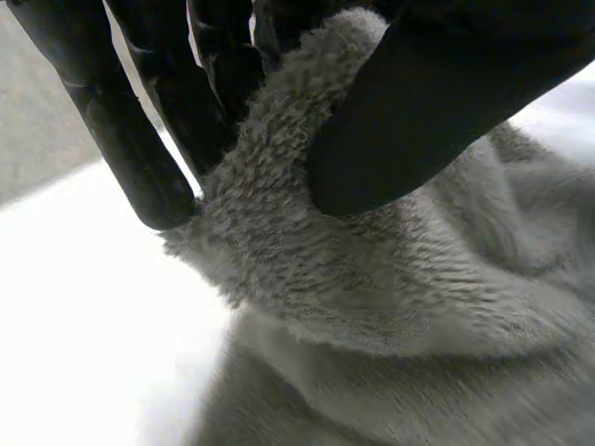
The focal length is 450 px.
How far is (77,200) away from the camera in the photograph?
60.5 centimetres

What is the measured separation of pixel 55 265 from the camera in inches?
19.53

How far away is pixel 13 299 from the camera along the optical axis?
46.2cm

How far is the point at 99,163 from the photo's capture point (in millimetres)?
689

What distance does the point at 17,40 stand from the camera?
59.3 centimetres

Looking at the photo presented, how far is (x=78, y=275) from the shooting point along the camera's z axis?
0.473 meters

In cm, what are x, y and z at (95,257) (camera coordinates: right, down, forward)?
(-22.5, 3.8, 49.2)

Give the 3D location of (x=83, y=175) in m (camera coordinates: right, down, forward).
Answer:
(-0.322, -0.072, 0.664)

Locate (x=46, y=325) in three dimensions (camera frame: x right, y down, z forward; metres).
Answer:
(-0.241, 0.099, 0.421)

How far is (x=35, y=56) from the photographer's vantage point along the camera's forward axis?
610mm

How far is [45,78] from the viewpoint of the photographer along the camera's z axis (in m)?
0.624

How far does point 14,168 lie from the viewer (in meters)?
0.636
